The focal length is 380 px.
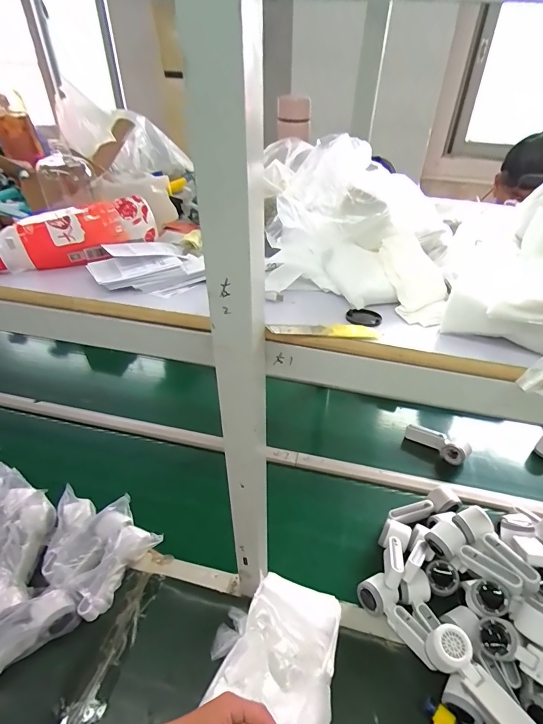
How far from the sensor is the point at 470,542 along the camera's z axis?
0.641 m

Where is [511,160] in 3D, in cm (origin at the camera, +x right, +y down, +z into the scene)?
(79.4, -64.9, 130.4)

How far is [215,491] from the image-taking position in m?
0.980

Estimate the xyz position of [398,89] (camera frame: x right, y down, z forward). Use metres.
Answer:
(0.492, -1.020, 1.570)

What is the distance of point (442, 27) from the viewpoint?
1.503 metres

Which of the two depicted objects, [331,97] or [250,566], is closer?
[250,566]

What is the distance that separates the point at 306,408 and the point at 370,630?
68.8cm

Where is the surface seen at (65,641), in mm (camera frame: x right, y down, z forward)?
(-358, 489, 624)

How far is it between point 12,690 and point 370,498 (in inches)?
29.10

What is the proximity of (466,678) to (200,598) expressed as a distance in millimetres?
446

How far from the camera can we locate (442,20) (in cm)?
148.4

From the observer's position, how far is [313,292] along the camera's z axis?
46.7 centimetres

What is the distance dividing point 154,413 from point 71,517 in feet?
3.330

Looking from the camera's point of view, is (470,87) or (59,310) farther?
(470,87)

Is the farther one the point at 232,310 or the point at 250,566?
the point at 250,566

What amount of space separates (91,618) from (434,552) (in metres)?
0.636

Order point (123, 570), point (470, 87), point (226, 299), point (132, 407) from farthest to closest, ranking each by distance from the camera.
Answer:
point (470, 87) → point (132, 407) → point (123, 570) → point (226, 299)

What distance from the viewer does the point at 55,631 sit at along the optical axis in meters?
0.601

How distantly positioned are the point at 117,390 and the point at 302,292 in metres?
1.410

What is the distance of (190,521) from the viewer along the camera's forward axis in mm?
957

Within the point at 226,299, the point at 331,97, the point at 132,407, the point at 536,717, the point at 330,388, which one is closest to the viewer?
the point at 226,299

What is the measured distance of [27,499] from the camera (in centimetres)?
76.2

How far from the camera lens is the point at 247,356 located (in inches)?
14.75
